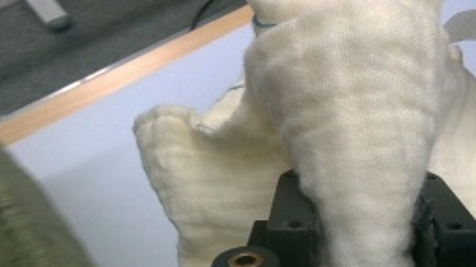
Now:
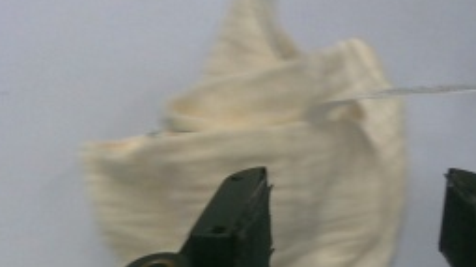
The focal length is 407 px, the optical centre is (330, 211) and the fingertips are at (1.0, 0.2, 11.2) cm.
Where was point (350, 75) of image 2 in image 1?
[464, 159]
